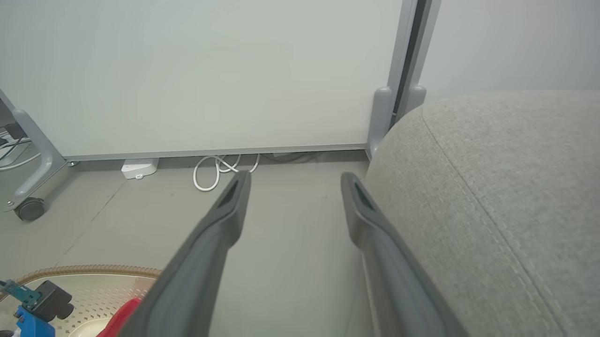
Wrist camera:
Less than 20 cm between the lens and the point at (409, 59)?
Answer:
No
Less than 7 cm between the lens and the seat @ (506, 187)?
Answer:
No
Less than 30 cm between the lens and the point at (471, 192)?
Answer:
Yes
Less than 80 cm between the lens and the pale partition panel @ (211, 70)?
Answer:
Yes
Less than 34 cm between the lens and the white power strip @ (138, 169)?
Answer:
No
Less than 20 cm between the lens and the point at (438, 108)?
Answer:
No
